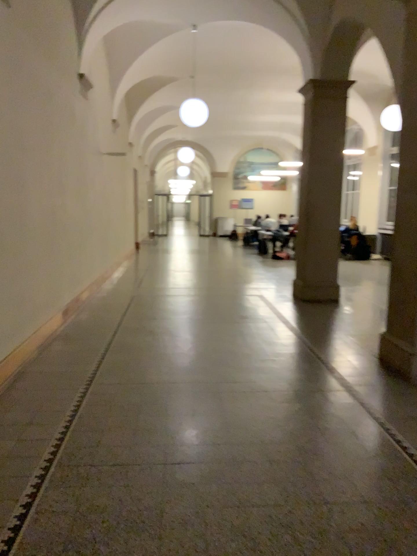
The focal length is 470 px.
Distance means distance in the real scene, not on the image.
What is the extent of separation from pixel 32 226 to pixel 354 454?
3523mm

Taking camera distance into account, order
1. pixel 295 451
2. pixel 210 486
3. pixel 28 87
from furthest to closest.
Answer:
pixel 28 87 > pixel 295 451 > pixel 210 486

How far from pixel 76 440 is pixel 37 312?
215 centimetres

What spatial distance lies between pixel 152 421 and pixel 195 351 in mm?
1466

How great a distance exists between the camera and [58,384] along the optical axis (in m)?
3.68

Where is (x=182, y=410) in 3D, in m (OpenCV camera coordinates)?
(-0.18, 0.97, 3.25)

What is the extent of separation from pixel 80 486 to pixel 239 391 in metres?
1.53

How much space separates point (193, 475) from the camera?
2.48 m

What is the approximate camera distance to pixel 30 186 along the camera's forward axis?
4.53m

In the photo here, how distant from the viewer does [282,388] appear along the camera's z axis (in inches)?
144

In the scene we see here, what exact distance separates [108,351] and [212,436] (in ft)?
6.18

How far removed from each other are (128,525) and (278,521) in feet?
2.22

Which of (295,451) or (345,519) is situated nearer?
(345,519)

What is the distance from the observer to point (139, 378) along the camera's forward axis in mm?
3828

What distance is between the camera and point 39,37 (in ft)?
15.3

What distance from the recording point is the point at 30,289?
177 inches

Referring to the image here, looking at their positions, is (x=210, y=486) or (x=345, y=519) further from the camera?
(x=210, y=486)

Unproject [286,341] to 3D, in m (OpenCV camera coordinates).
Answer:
(0.83, 0.72, 4.88)

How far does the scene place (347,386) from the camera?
3.69 meters

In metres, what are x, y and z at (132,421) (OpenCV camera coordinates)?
(-0.50, 0.99, 3.07)

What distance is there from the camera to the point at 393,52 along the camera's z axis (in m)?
4.39

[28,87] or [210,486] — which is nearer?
[210,486]

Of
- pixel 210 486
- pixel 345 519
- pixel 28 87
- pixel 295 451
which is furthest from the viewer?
pixel 28 87
